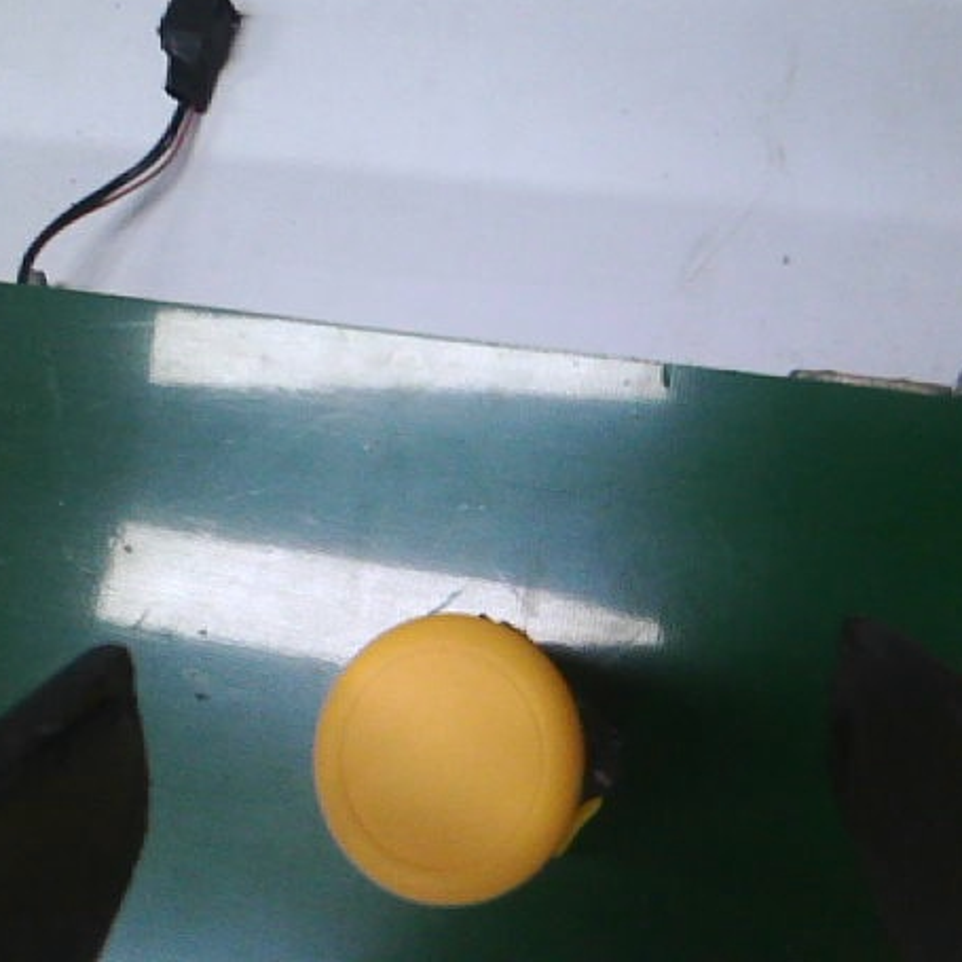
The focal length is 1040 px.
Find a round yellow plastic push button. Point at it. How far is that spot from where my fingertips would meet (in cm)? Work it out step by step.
Where the fingertips would meet: pixel (501, 716), depth ~ 11.7 cm
Round yellow plastic push button: pixel (451, 755), depth ~ 13.7 cm
Forward = object depth - fingertip depth = 13.7 - 11.7 = 2.0 cm
Right of the fingertips ~ -0.6 cm
Down from the fingertips ~ 1.1 cm
Distance = sqrt(forward**2 + right**2 + down**2) = sqrt(2.0**2 + (-0.6)**2 + 1.1**2) = 2.4 cm
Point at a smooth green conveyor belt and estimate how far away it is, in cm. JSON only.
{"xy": [62, 457], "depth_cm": 24.4}
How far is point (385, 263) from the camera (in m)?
0.318
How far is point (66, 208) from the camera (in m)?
0.340
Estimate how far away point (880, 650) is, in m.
0.107
